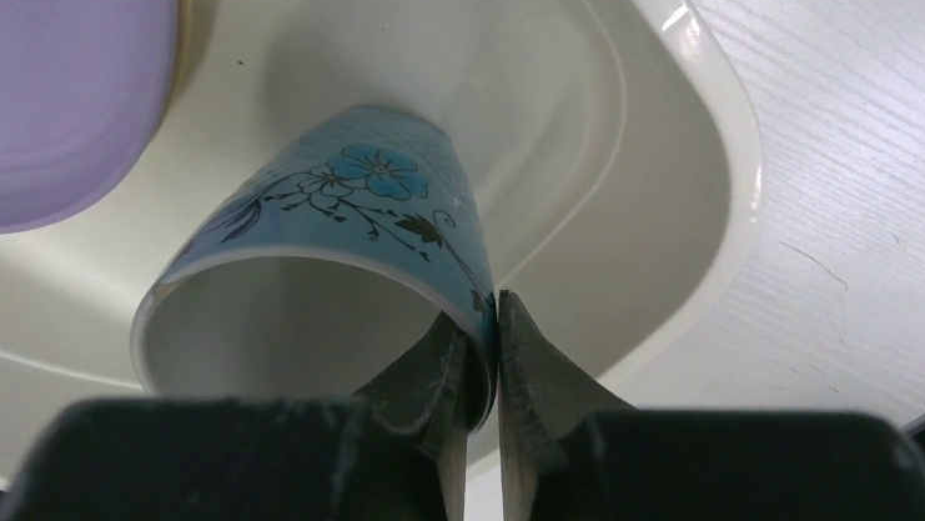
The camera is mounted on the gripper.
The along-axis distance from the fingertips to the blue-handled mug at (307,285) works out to 1.5 cm.
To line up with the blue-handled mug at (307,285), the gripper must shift left.
